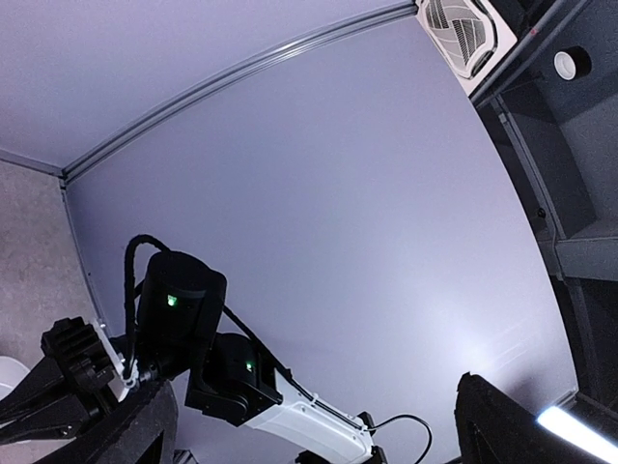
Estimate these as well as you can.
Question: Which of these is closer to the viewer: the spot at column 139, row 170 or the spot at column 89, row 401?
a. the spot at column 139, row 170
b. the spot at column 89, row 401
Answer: b.

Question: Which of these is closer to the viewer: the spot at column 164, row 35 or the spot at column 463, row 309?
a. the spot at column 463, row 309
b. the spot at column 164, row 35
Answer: b.

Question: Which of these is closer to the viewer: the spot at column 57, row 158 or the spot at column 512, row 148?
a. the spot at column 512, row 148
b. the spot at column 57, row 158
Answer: b.

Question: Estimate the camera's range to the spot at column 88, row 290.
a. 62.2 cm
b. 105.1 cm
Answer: a.

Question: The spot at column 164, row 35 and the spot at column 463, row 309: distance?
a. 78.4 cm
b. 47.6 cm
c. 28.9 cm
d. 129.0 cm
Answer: a.

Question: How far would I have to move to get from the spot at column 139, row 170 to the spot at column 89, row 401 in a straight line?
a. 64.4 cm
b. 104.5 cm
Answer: a.

